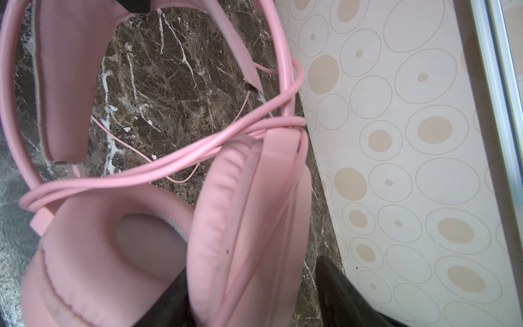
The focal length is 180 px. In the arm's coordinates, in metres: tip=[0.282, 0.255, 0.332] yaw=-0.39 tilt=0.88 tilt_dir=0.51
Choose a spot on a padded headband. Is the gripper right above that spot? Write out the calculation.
Padded headband: at (64, 84)
Going straight down, the gripper lands at: (155, 217)
Offset right in the picture ≈ -0.095 m
Offset up in the picture ≈ 0.096 m
Picture right, in the arm's axes = (cos(yaw), sin(yaw)) = (cos(-0.39), sin(-0.39)) = (0.925, -0.380)
Picture up, in the arm's axes = (-sin(yaw), cos(yaw)) = (0.380, 0.925)
Move = offset right × picture right + offset up × picture up = -0.095 × (0.925, -0.380) + 0.096 × (0.380, 0.925) = (-0.051, 0.125) m
New position = tip + move = (0.282, 0.255) + (-0.051, 0.125) = (0.231, 0.380) m
Distance to move = √((-0.051)² + 0.125²) = 0.135 m
Lined up (within 0.02 m)? 0.135 ≥ 0.02, so no
